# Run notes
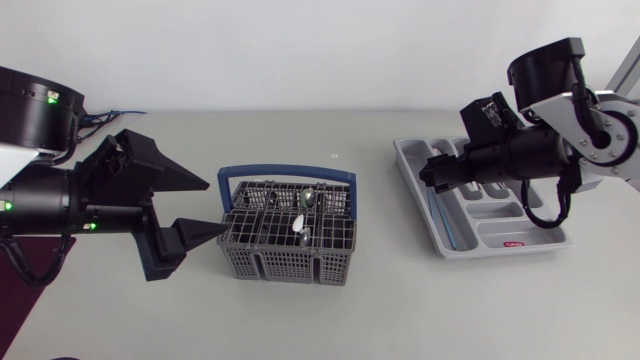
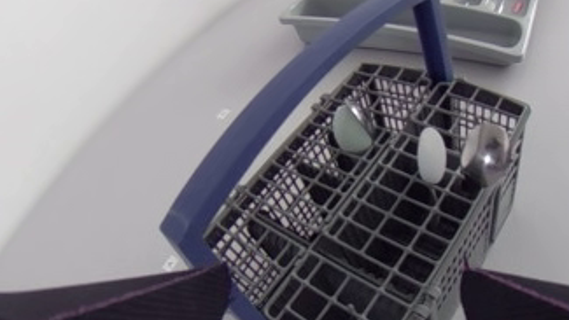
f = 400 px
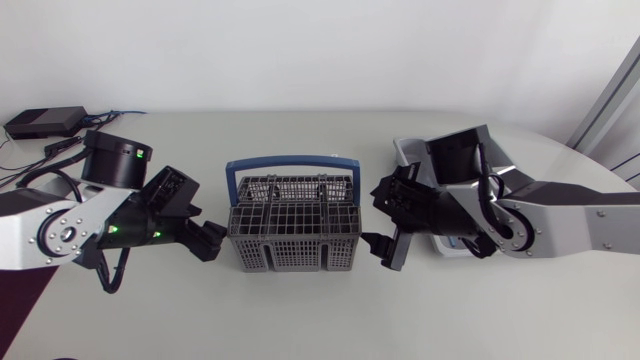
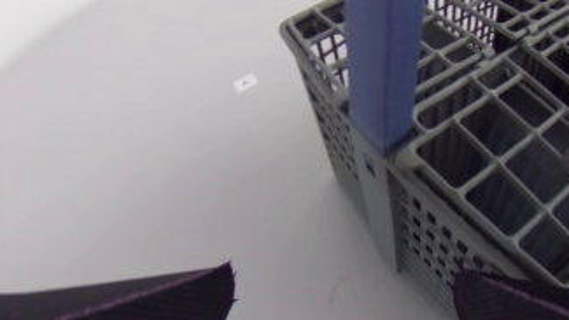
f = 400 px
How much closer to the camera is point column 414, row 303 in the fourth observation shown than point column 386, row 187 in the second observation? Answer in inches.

1.4 inches

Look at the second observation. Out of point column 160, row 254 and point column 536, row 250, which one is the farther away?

point column 160, row 254

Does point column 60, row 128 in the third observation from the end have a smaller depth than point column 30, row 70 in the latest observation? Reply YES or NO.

NO

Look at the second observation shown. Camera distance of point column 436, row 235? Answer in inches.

8.3 inches

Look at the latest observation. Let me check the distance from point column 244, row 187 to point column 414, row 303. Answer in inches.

5.3 inches

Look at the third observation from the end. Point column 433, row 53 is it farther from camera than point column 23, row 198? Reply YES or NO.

NO

